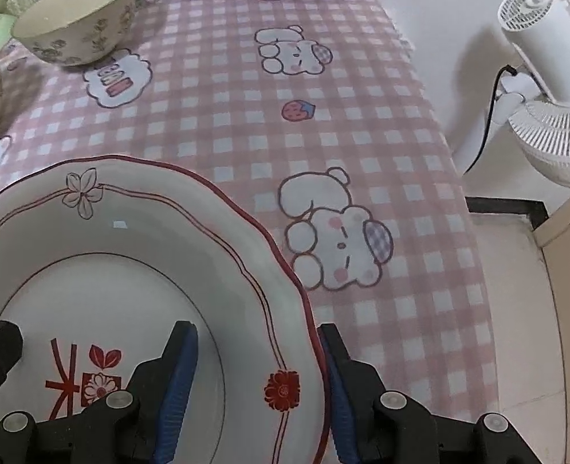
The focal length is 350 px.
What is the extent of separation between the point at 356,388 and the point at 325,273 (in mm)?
112

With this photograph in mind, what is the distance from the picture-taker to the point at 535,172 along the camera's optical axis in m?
0.861

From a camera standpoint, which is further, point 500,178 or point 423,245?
point 500,178

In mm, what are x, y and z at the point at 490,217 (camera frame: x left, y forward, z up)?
(-702, 1060, 53)

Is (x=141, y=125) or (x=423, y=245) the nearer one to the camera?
(x=423, y=245)

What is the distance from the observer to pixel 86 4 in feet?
0.842

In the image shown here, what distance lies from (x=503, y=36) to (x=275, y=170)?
1.813ft

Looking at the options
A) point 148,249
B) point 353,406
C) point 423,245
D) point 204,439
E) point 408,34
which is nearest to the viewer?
point 353,406

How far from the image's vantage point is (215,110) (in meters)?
0.243

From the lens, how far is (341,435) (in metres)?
0.077

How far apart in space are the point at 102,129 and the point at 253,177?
127 mm

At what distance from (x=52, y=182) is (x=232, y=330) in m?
0.096

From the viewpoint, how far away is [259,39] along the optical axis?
0.286m

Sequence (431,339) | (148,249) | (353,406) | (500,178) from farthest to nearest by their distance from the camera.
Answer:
(500,178) → (431,339) → (148,249) → (353,406)

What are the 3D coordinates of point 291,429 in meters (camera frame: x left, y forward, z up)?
(-0.003, 0.089, -0.055)

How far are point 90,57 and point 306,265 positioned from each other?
253mm

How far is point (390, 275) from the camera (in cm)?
19.4

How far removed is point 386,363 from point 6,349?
0.180 metres

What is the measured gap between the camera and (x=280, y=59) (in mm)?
272

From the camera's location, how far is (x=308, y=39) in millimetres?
289

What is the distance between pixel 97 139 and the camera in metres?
0.230

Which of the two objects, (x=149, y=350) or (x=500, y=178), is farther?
(x=500, y=178)

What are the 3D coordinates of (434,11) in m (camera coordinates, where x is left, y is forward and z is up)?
(-0.241, 0.439, 0.344)
